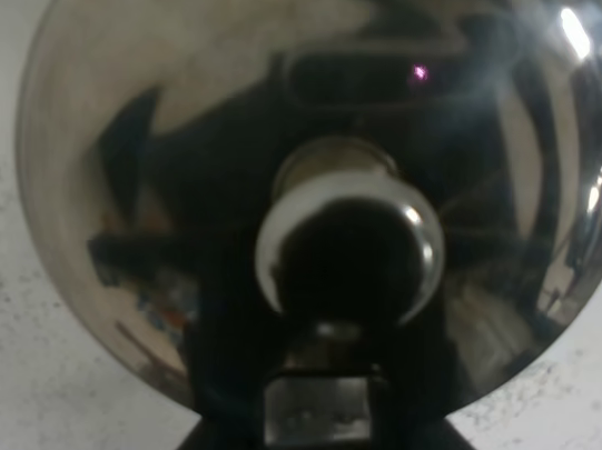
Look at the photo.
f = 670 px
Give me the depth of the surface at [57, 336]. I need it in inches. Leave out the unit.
7.2

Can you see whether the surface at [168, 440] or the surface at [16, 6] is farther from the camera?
surface at [168, 440]

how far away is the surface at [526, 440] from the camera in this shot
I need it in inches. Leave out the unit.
7.5

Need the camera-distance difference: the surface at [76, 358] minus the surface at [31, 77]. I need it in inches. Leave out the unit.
1.1

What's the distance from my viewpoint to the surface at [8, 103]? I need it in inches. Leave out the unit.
6.5

